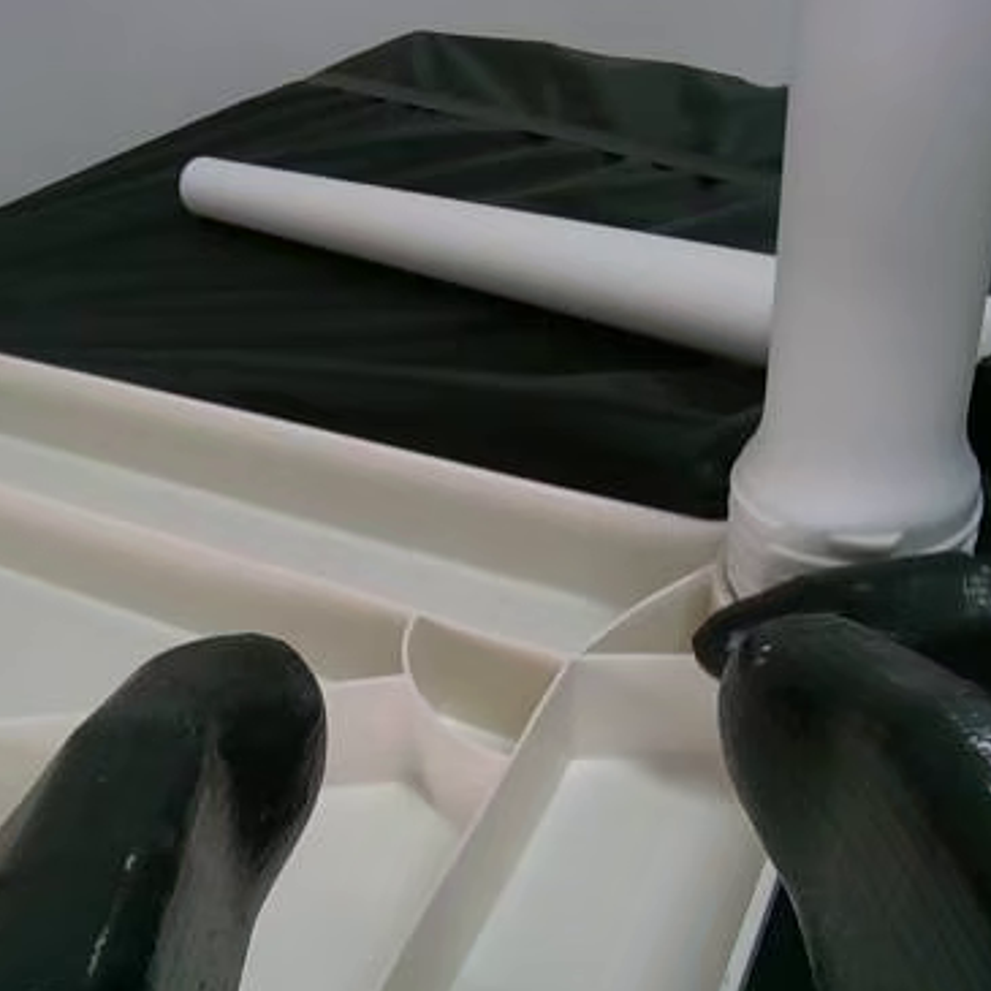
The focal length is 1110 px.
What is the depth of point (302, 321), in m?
0.405
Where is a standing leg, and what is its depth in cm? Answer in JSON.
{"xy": [889, 259], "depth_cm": 19.4}
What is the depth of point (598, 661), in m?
0.222
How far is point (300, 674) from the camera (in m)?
0.098
